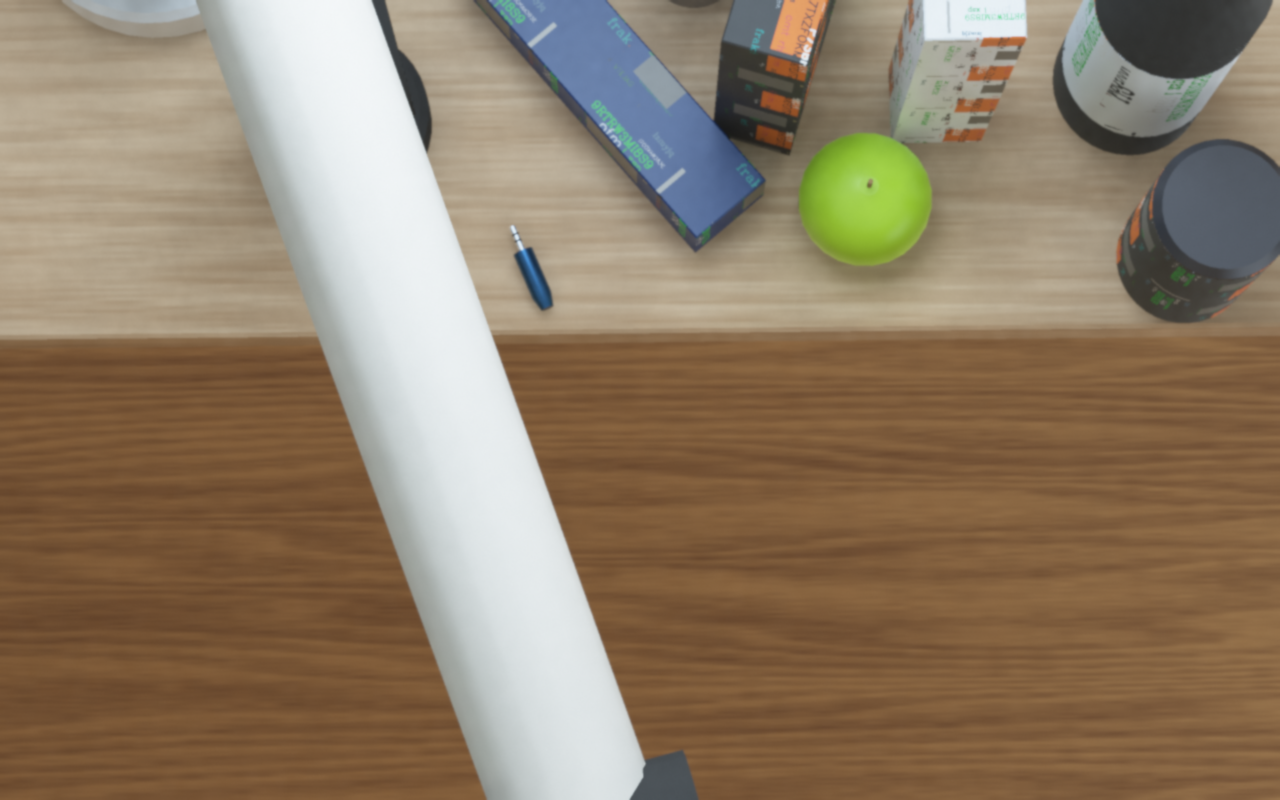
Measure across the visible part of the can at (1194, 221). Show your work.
True size ≈ 6.4 cm
Edge pixels: (1155, 182), (1253, 280)
Size in pixels = sqrt((1253 - 1155)^2 + (280 - 182)^2) = 139 px
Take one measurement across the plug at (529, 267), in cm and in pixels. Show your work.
True size ≈ 4.5 cm
Edge pixels: (512, 226), (547, 309)
Size in pixels = sqrt((547 - 512)^2 + (309 - 226)^2) = 90 px
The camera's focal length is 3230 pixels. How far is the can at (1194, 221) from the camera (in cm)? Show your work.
Depth = focal length * true size / size in pixels = 3230 * 6.4 / 139 = 148.7 cm
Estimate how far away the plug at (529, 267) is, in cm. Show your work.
Depth = focal length * true size / size in pixels = 3230 * 4.5 / 90 = 161.5 cm
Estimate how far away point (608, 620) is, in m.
2.468
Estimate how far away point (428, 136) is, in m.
1.593
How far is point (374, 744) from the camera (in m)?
2.454
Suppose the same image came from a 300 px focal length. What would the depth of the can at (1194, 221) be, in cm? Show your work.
Depth = focal length * true size / size in pixels = 300 * 6.4 / 139 = 13.8 cm
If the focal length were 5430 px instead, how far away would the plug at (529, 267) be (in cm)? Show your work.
Depth = focal length * true size / size in pixels = 5430 * 4.5 / 90 = 271.5 cm
